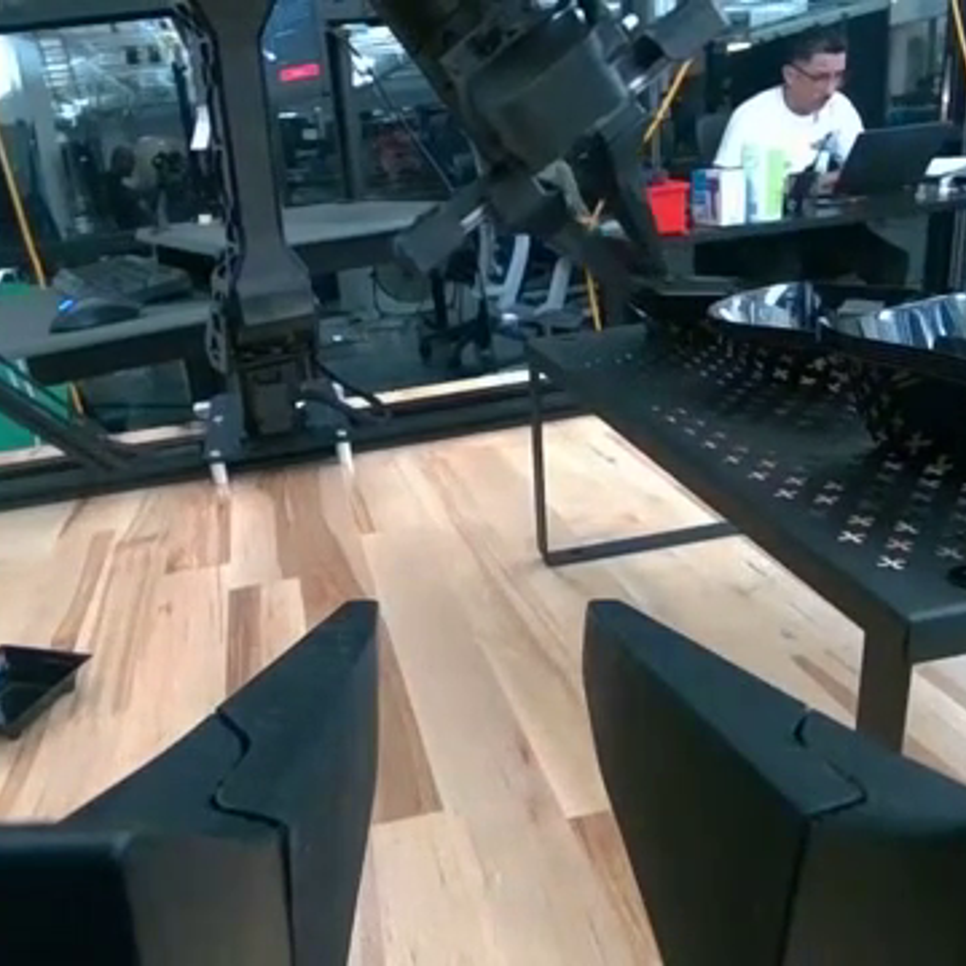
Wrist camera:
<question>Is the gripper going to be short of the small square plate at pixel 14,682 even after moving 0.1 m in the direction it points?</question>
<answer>Yes</answer>
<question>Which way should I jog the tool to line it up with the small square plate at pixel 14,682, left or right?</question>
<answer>Left</answer>
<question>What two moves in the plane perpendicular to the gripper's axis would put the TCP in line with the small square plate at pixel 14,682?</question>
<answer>0.223 m left, 0.197 m down</answer>
